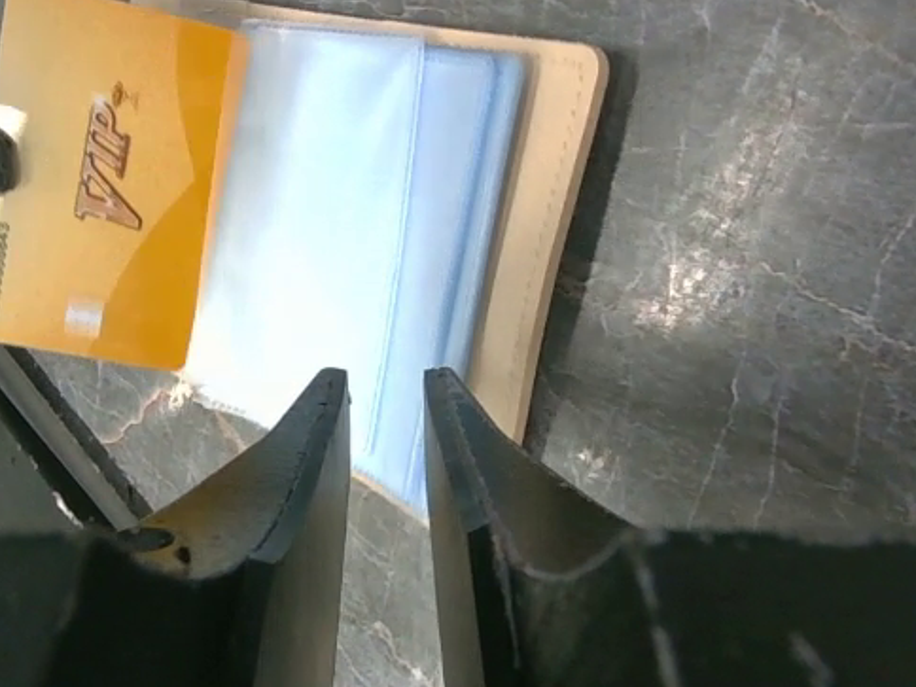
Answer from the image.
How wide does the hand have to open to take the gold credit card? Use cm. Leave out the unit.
4.4
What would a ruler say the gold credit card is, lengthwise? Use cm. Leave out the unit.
8.4
